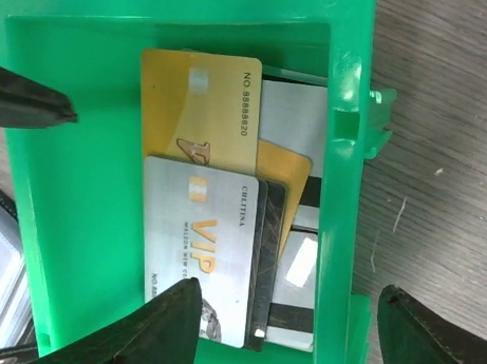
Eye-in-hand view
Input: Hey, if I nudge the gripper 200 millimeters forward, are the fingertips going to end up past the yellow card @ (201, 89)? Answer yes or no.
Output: yes
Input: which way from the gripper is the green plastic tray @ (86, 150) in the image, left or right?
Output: left
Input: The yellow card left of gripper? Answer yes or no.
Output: yes
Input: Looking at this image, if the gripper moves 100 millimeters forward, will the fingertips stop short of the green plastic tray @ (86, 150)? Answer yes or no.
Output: no
